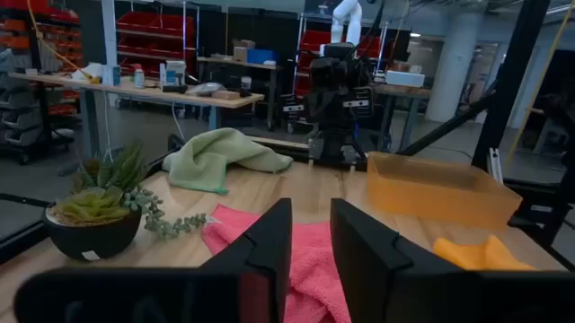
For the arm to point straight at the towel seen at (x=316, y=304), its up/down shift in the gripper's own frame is 7.4 inches down.
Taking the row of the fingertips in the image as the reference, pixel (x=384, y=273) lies below it.
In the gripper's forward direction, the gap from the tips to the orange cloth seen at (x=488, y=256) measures 9.1 inches.
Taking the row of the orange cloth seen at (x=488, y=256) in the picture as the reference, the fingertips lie above it.
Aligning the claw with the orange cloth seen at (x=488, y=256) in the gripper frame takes 10.2 inches to the right and 7.7 inches down.
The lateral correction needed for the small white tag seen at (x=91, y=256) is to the left.
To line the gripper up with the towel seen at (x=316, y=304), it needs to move 0.7 inches to the right.
